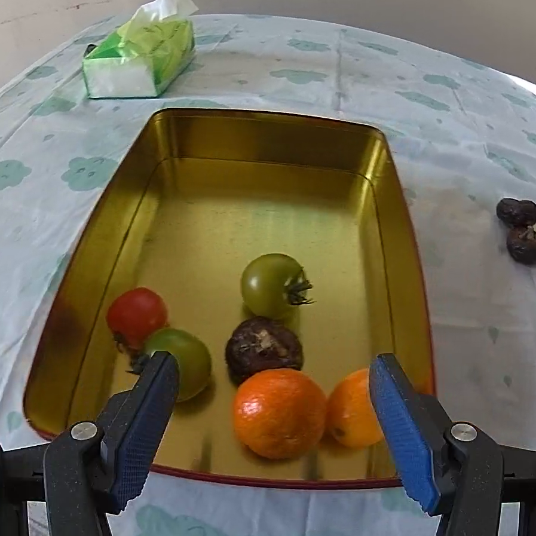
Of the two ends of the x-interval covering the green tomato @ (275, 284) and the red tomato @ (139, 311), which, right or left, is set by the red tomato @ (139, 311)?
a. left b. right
a.
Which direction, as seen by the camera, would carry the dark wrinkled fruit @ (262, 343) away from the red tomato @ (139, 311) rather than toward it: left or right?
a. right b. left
a.
